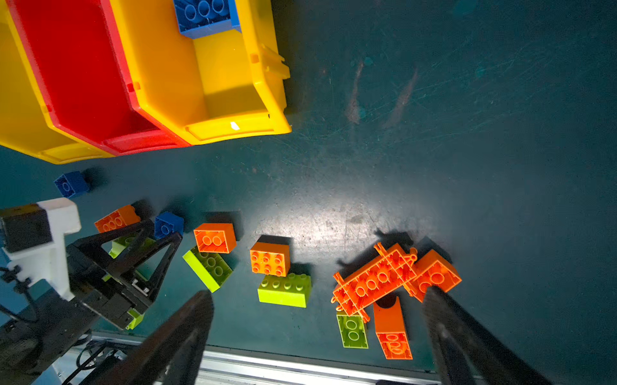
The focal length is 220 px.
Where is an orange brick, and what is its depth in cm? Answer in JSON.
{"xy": [268, 254], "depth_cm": 27.6}
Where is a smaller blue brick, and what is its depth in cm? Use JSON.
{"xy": [71, 185], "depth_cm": 32.8}
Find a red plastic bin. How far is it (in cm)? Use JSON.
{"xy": [61, 27], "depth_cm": 22.8}
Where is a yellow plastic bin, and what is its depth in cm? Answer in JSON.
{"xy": [206, 84], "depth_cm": 25.3}
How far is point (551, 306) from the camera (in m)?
0.228
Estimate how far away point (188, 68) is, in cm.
23.6
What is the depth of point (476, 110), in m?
0.200
